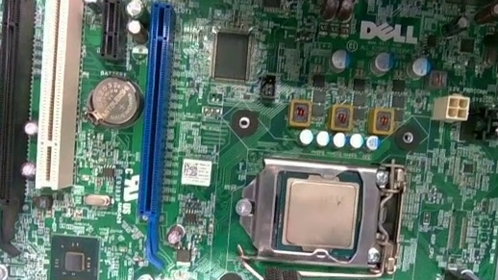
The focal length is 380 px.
Width of the cpu at pixel (321, 213) please. In centimetres, please. Reply in plain English.
=> I'd estimate 3 centimeters.
